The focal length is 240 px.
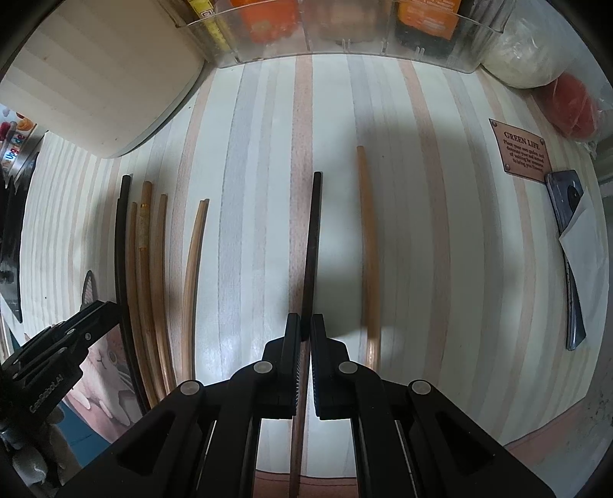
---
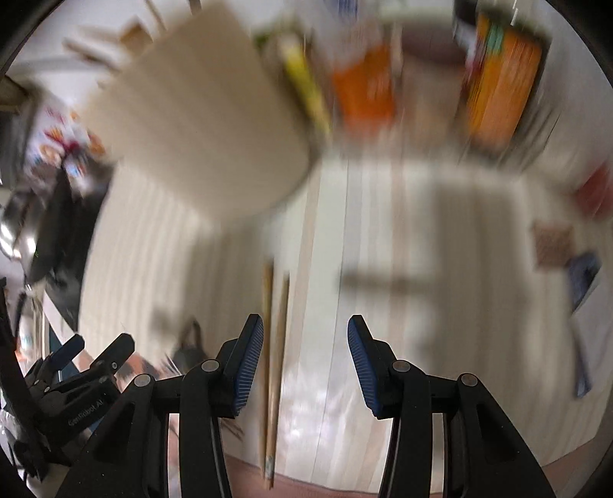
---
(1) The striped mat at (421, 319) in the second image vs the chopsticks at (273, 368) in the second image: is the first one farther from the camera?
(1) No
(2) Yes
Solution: 1
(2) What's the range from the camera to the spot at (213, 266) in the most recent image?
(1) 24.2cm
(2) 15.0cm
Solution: 1
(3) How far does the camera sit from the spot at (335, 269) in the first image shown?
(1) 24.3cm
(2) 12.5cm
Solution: 2
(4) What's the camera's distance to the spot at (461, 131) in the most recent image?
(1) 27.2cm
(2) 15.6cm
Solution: 2
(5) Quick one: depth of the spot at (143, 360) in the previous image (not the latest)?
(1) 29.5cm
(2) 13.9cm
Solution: 2
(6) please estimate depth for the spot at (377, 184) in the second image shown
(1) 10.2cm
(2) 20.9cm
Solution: 2
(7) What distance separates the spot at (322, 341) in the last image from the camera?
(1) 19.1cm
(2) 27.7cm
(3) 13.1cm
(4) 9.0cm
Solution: 1
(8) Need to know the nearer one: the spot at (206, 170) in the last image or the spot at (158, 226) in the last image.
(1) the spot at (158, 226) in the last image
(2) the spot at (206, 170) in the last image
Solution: 2
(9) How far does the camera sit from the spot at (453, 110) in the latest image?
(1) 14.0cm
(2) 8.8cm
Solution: 1
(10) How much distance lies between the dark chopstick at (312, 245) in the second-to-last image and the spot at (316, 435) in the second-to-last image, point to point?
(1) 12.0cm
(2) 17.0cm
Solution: 1
